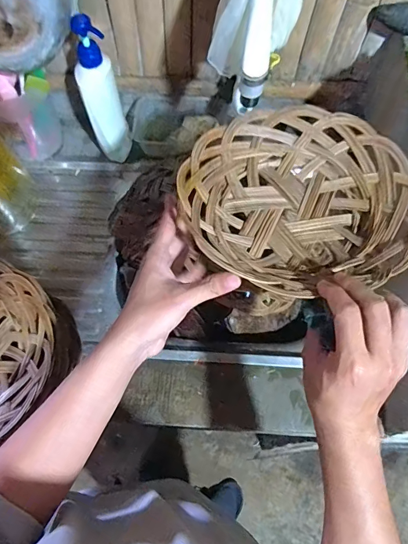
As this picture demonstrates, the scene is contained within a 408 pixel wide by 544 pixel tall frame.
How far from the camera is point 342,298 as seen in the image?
12.26 inches

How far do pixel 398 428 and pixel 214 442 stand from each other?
0.938 m

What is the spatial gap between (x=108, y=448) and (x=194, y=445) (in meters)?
0.335

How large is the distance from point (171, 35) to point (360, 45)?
12.47 inches

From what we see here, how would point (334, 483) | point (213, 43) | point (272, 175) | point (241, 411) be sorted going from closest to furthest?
point (334, 483) → point (272, 175) → point (213, 43) → point (241, 411)

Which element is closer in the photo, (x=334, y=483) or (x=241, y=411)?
(x=334, y=483)

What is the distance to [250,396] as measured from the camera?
1.906 feet

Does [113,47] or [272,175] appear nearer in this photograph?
[272,175]

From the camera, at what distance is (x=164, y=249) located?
37.4 centimetres

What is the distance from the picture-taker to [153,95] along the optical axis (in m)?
0.775

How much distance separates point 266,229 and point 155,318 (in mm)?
153

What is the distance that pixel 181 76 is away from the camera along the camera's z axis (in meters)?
0.741

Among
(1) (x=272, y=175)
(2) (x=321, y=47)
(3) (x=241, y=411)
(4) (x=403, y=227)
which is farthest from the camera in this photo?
(2) (x=321, y=47)

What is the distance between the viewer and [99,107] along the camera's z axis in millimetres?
670

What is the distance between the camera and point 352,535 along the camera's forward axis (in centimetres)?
31.0

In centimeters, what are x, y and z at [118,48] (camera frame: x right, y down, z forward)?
(-15.1, -38.0, 70.1)

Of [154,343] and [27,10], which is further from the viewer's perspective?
[27,10]

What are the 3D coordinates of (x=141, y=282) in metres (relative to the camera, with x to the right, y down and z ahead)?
(-0.059, 0.012, 0.357)

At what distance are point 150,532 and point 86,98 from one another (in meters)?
0.627

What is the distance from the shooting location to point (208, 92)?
765 millimetres

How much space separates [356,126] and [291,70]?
0.338 m

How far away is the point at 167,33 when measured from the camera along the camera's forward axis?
0.681 metres

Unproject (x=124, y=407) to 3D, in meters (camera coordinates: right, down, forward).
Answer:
(-0.123, 0.212, 0.571)
